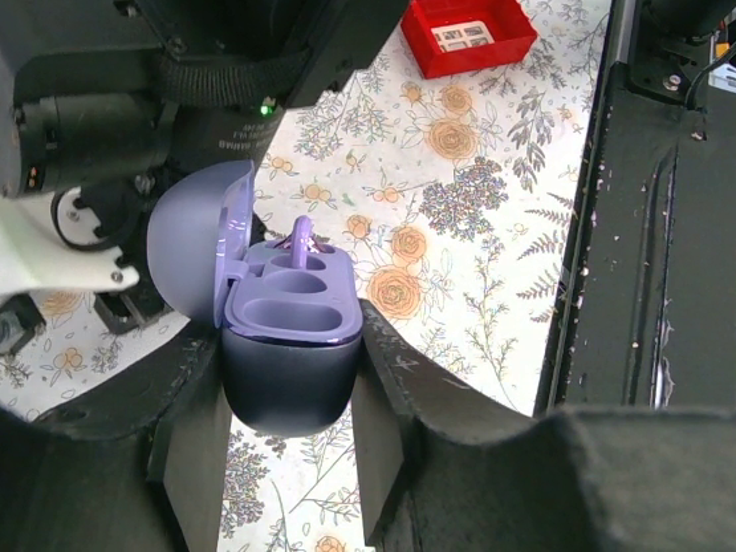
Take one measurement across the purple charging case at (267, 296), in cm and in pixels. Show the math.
Physical size ≈ 5.8 cm
Opposite edges: (192, 175), (340, 413)
Apparent size = √((340 − 192)² + (413 − 175)²) = 280 px
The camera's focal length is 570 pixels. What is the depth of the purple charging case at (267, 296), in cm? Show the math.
Distance = focal length × physical size ÷ apparent size = 570 × 5.8 ÷ 280 = 11.8 cm
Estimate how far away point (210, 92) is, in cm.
18.9
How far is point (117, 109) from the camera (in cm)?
18.5
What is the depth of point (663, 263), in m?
0.438
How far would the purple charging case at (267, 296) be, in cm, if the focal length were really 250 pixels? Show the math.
Distance = focal length × physical size ÷ apparent size = 250 × 5.8 ÷ 280 = 5.2 cm
